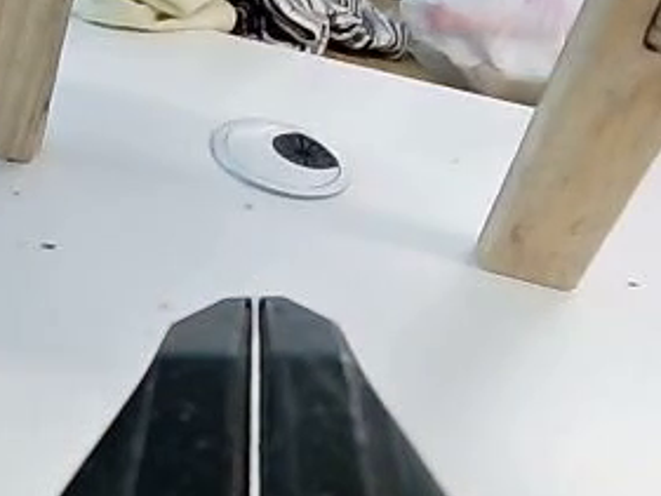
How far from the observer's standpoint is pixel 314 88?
1.166 ft

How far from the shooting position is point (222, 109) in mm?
307

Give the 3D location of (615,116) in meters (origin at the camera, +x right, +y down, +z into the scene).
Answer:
(0.089, -0.042, 0.240)

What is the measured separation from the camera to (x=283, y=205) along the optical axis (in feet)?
0.86

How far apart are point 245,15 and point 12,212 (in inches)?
10.12

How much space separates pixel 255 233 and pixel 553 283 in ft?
0.37

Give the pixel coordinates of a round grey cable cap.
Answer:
(281, 153)

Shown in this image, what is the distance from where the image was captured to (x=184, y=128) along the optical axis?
28.2 centimetres

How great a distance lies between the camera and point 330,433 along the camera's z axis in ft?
0.22

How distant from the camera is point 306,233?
252 mm

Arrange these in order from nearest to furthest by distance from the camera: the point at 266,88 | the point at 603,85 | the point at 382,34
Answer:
the point at 603,85, the point at 266,88, the point at 382,34

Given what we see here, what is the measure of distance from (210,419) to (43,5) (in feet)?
0.59

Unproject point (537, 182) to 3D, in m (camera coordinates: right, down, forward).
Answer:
(0.070, -0.023, 0.256)

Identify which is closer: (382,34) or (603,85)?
(603,85)

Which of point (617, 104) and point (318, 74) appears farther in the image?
point (318, 74)

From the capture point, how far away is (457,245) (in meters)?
0.28

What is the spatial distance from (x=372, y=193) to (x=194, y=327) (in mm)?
212

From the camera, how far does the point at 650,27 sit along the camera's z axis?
8.76 inches
